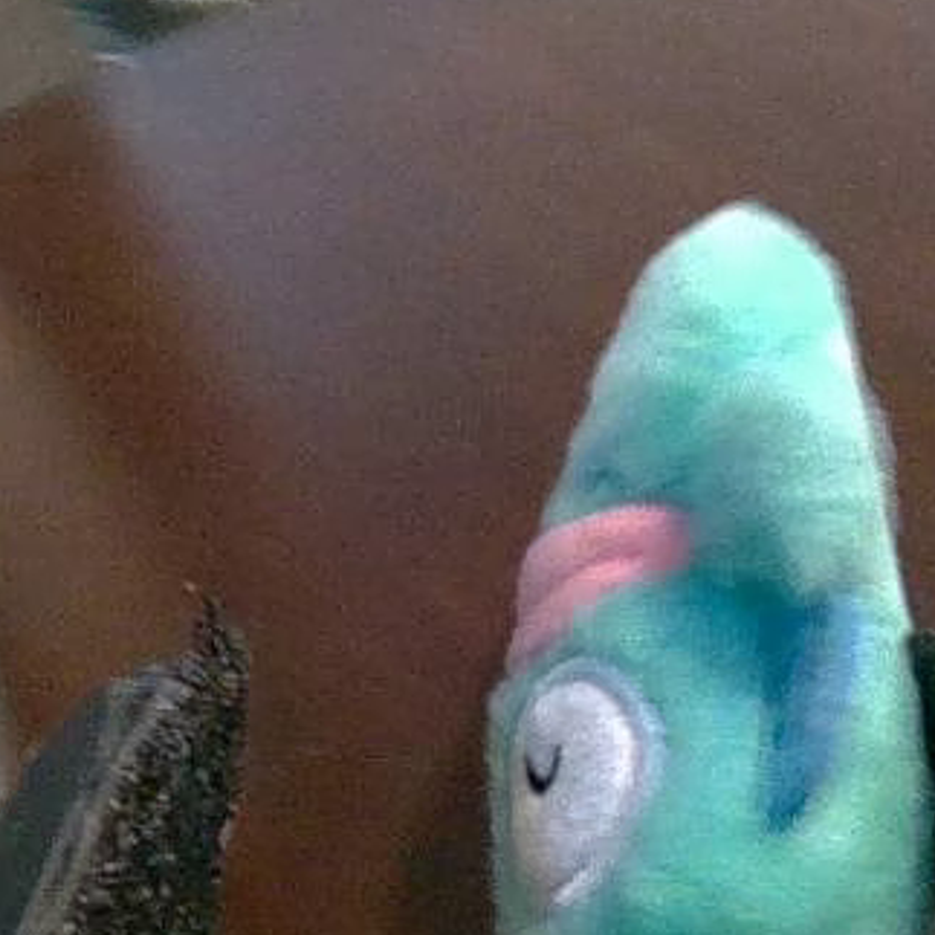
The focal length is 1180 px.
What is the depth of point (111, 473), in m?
0.23
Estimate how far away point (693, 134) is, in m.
0.26
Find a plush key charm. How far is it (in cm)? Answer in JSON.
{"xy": [707, 783], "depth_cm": 9.5}
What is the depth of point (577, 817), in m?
0.10
